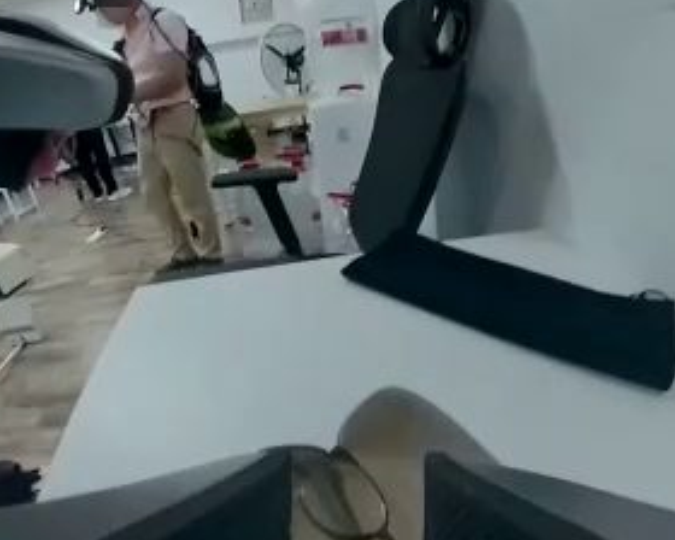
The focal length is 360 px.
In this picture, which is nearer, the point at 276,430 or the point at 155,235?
the point at 276,430

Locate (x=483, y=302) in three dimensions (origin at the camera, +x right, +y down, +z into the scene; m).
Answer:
(0.151, 0.033, 0.358)

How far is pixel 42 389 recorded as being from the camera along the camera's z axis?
1366mm

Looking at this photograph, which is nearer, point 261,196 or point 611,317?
point 611,317

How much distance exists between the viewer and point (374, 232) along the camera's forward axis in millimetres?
796

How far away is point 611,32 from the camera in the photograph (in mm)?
300

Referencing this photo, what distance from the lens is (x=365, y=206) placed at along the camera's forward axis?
0.901 meters

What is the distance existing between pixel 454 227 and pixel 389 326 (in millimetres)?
591

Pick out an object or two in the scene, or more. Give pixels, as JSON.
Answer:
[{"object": "case", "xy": [403, 425]}]

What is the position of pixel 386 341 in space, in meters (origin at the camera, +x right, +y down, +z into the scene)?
(0.048, 0.069, 0.348)

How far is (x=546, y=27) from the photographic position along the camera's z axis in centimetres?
40.5

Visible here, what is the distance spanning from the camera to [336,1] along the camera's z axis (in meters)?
1.200

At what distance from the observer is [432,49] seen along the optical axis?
535 mm

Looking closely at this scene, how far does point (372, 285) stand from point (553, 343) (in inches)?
8.10

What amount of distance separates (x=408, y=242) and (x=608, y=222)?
0.253m

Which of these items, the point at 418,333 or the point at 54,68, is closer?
the point at 54,68

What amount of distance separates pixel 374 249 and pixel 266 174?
64.0cm

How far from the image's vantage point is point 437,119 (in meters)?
0.510
